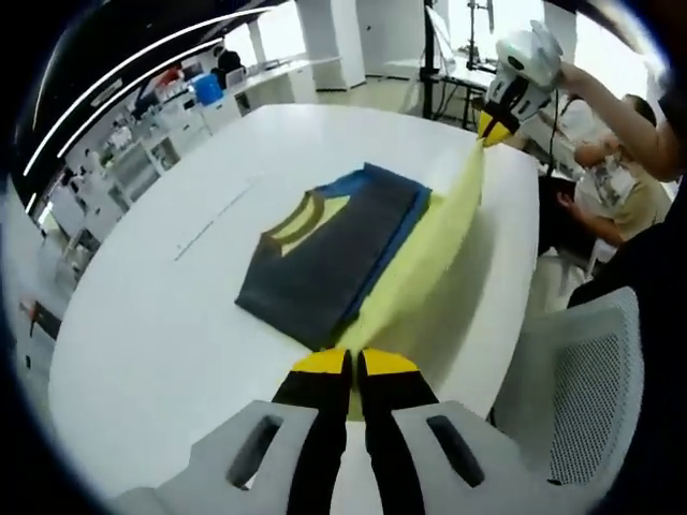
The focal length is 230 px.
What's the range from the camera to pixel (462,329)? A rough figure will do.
24 centimetres.
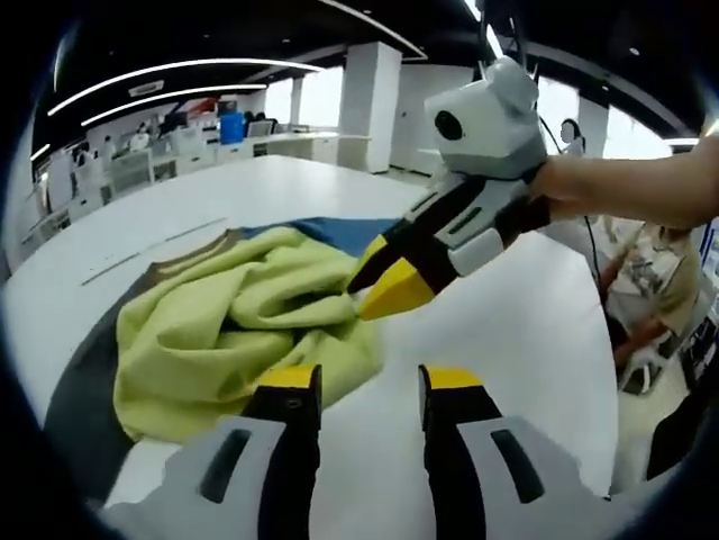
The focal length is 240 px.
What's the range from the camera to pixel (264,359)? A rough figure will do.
12 centimetres.
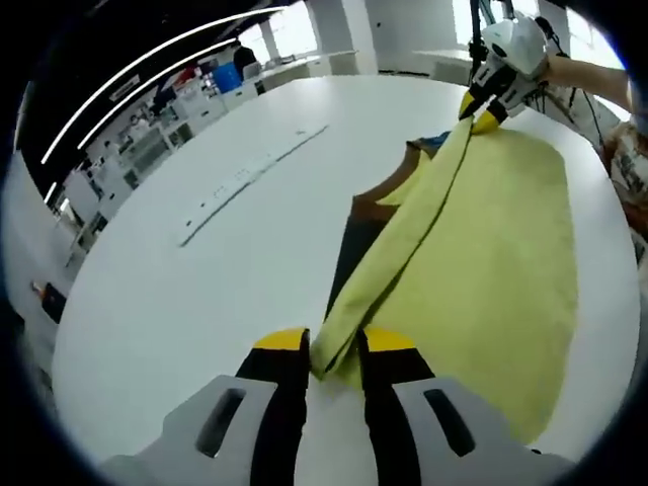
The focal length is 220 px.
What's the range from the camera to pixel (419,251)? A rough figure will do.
15 centimetres.
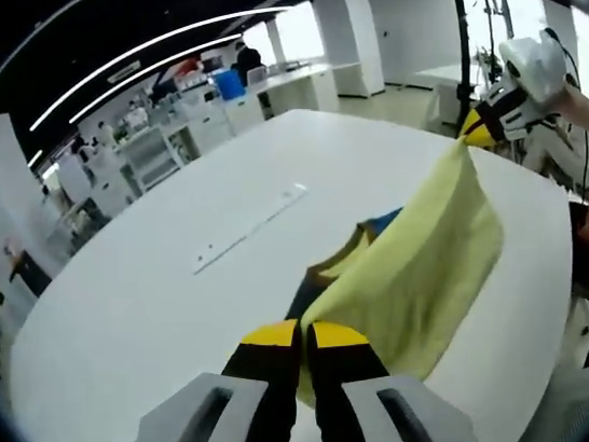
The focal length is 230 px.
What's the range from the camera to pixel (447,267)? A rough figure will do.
22 centimetres.
